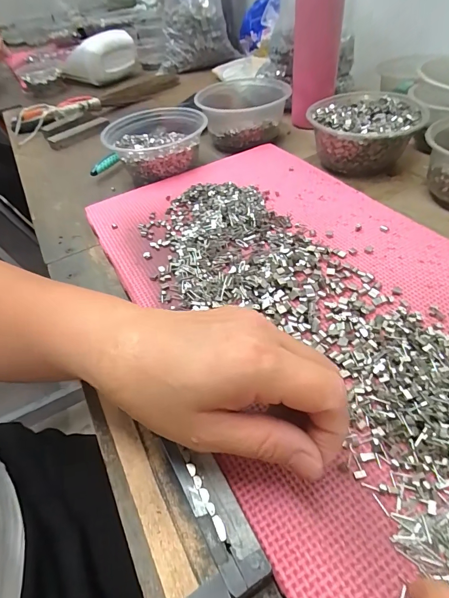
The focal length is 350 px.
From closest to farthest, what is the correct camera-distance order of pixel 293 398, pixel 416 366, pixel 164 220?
pixel 293 398, pixel 416 366, pixel 164 220

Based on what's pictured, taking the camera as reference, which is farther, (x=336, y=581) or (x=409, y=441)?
(x=409, y=441)

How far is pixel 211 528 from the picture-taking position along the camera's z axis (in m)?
0.17

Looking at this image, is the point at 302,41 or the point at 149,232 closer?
the point at 149,232

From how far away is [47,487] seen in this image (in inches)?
12.25

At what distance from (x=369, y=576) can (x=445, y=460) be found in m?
0.07

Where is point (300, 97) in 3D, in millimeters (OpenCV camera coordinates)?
(119, -316, 542)

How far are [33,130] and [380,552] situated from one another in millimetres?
776

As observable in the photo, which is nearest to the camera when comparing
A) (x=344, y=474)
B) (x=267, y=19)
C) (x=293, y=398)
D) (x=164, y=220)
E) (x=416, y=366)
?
(x=293, y=398)

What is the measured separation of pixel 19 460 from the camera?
0.33m

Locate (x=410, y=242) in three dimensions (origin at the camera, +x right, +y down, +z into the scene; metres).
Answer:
(0.169, -0.051, 0.315)

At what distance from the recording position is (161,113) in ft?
1.67

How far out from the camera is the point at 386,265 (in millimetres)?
298

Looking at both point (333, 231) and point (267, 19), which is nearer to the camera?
point (333, 231)

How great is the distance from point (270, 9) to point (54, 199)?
0.65 metres

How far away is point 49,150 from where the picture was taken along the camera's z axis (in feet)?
1.96

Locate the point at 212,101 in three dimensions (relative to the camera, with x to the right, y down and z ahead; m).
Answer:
(-0.018, -0.305, 0.533)

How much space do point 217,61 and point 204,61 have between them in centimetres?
3.0

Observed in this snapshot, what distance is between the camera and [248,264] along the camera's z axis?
309mm

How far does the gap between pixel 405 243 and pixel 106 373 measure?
28.1cm

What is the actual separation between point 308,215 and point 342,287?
0.11 meters

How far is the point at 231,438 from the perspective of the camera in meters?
0.15

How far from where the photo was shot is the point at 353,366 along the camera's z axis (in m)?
0.23
